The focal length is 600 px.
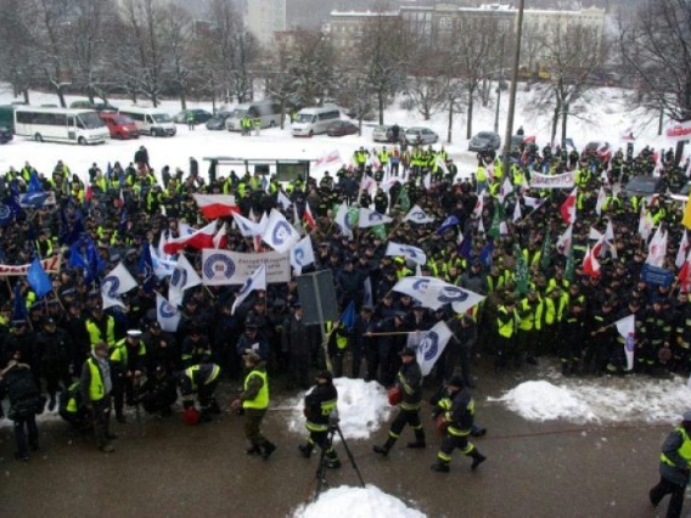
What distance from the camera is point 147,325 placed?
30.8 feet

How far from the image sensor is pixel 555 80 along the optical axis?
43.2 meters

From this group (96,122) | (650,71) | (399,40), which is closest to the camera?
(650,71)

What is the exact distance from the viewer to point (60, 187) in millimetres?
19804

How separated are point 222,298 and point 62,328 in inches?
102

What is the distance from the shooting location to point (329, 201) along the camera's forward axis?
60.5 feet

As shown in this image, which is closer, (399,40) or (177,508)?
(177,508)

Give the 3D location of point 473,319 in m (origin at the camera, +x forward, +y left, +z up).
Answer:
(10.08, -2.14, -1.00)

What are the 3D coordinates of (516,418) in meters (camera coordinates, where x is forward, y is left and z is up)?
(9.03, -2.55, -2.39)

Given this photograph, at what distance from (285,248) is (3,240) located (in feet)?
25.0

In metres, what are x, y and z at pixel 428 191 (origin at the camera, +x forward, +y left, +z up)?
(19.36, -2.67, 2.16)

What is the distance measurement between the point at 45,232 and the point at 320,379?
1028 centimetres

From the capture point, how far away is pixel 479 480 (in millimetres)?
7685

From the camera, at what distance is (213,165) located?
21.6 meters

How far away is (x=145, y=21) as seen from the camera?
221 ft

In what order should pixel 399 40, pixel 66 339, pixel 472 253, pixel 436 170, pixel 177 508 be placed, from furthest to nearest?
pixel 399 40
pixel 436 170
pixel 472 253
pixel 66 339
pixel 177 508

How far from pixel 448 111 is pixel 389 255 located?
40.8 metres

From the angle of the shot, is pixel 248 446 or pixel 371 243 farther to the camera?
pixel 371 243

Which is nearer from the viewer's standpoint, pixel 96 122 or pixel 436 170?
pixel 436 170

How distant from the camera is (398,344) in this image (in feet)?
32.1

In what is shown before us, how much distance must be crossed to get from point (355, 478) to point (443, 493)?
43.6 inches

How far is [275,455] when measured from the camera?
8.12 meters

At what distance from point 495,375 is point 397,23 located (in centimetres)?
4855
